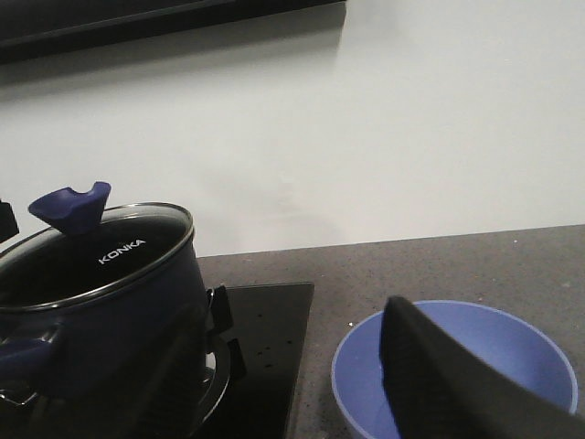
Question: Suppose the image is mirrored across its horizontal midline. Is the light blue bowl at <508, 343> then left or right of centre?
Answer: right

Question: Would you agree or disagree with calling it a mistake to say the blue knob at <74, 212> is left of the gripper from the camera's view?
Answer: disagree

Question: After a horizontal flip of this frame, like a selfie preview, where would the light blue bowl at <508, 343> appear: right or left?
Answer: left

